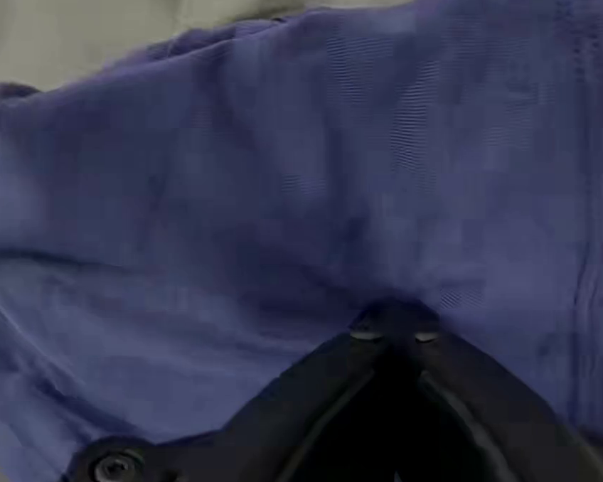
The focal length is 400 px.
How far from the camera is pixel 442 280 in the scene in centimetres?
8.2

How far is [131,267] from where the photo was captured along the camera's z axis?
0.11 meters

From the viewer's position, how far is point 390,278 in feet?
0.28

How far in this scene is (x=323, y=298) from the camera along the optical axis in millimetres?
95

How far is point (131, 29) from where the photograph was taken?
0.14m

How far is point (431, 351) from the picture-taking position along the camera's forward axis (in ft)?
0.26

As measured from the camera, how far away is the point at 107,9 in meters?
0.15
